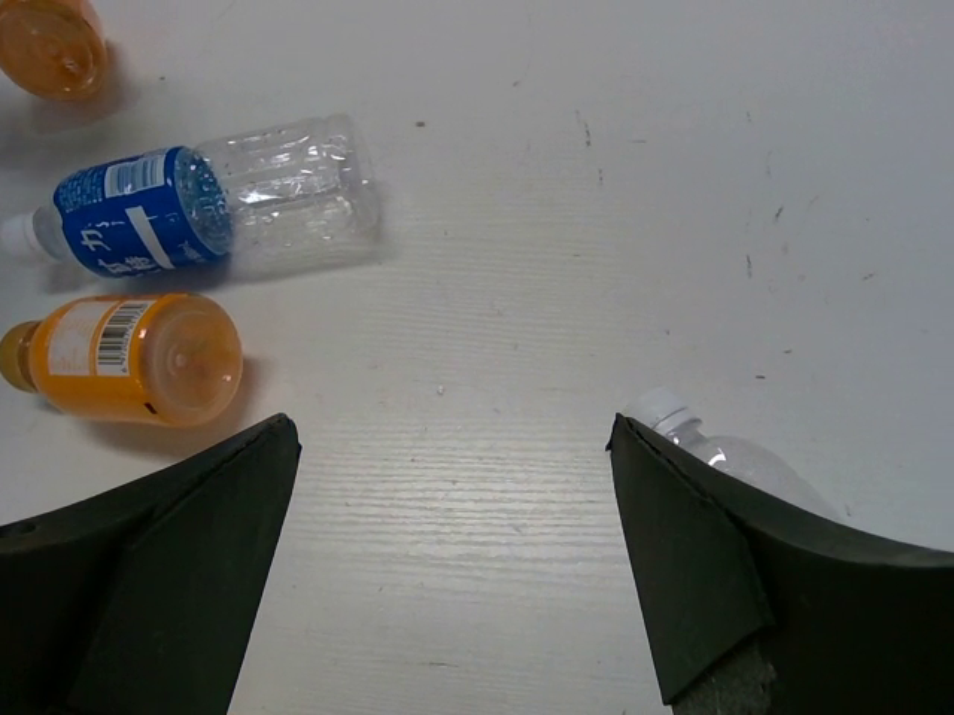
<question>Left/right offset of the orange bottle seen at (x=54, y=55) with respect to the end effector?
a: right 0.281 meters
b: left 0.281 meters</question>
<answer>b</answer>
<question>gripper pushed 0.7 meters where it points... still short of the orange bottle seen at (x=54, y=55)?
a: No
b: Yes</question>
<answer>a</answer>
